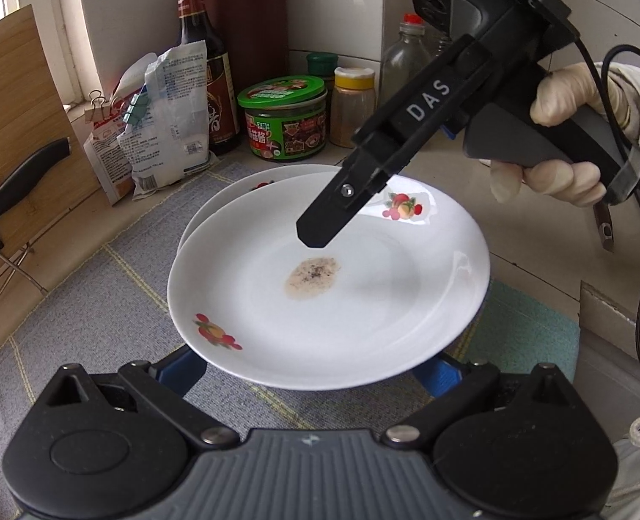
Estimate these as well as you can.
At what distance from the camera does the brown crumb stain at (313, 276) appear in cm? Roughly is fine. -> 18
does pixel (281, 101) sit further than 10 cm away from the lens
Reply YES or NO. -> YES
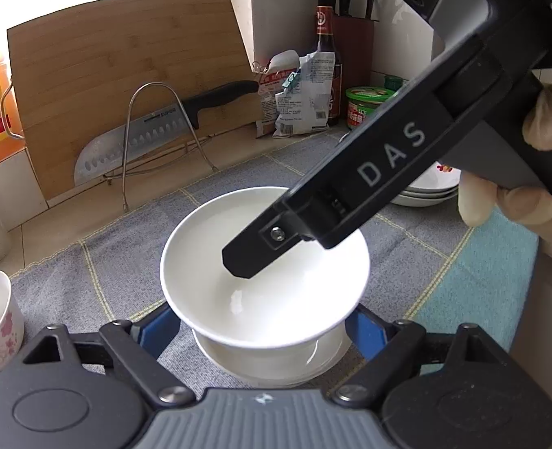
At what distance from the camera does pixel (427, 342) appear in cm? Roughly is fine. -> 9
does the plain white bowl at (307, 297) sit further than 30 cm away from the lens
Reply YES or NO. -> NO
